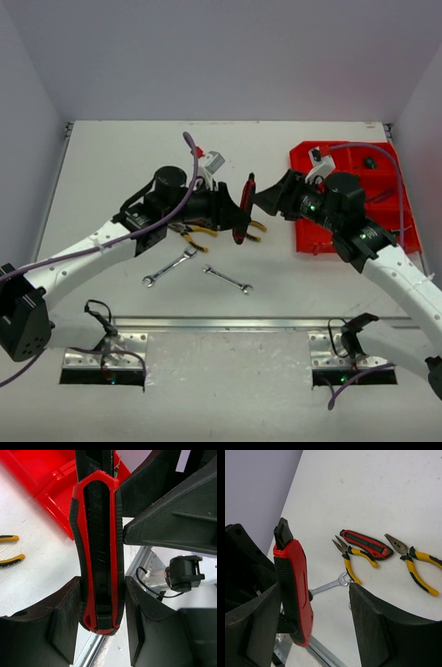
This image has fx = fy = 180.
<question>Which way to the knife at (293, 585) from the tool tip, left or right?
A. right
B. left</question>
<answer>B.</answer>
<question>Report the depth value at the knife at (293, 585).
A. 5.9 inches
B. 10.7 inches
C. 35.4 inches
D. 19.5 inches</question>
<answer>A.</answer>
